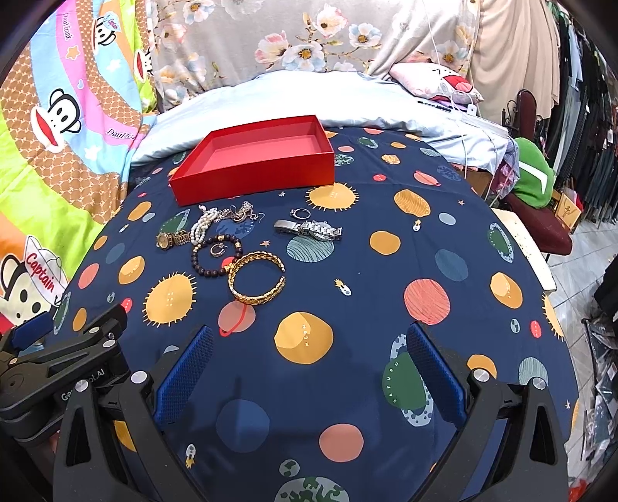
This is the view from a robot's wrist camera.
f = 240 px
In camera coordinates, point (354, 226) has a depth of 271 millimetres.
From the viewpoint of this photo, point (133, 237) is 295 millimetres away.
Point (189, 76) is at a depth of 874 millimetres.
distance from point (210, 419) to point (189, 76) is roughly 1442 millimetres
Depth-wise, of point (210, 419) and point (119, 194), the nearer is point (210, 419).
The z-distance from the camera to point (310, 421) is 140 millimetres.
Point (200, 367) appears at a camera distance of 92 millimetres.
